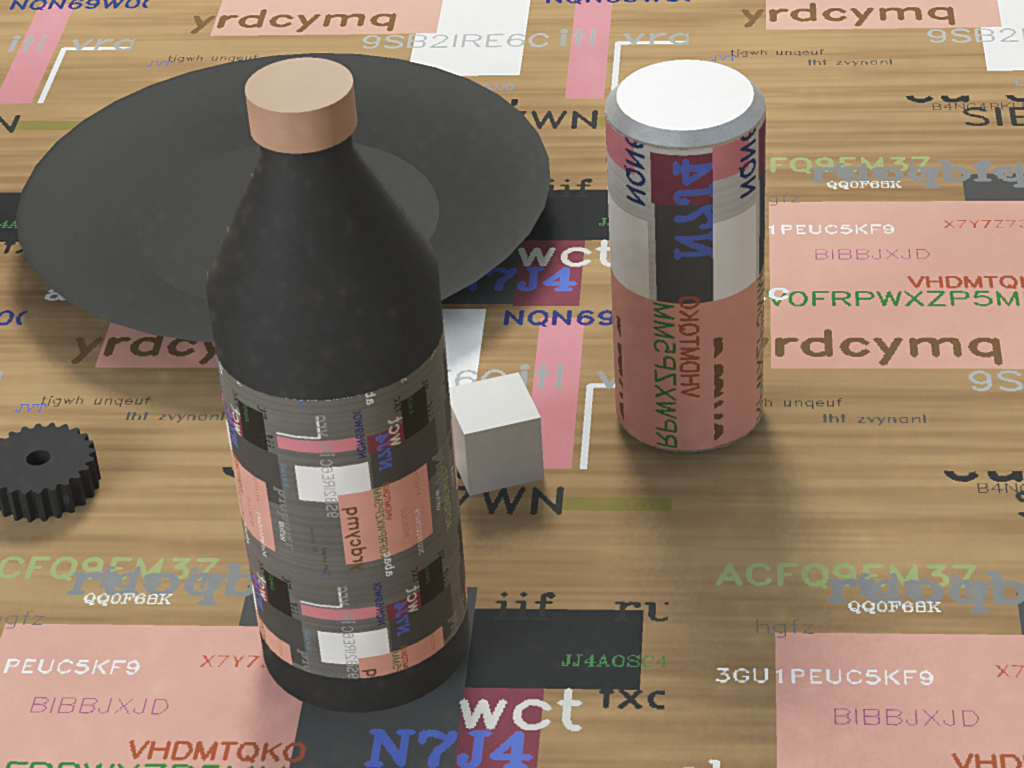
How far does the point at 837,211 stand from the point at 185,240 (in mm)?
263

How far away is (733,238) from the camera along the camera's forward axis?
0.82 m

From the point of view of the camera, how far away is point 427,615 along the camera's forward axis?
767mm

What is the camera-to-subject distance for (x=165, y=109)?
3.465 ft

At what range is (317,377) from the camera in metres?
0.70

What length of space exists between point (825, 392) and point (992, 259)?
0.356 ft

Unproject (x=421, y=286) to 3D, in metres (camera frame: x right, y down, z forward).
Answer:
(-0.026, -0.028, 0.706)

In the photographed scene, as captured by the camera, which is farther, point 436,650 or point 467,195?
point 467,195

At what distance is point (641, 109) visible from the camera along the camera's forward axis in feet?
2.64

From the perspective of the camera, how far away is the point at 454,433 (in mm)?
865

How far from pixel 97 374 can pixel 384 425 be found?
24.8 cm

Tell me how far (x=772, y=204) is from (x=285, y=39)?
0.26m

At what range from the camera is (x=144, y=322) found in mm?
925

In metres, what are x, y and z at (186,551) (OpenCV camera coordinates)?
(-0.112, 0.058, 0.847)

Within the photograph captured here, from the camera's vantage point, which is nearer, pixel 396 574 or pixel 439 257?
pixel 396 574

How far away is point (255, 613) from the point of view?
32.28 inches

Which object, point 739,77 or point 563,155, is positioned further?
point 563,155
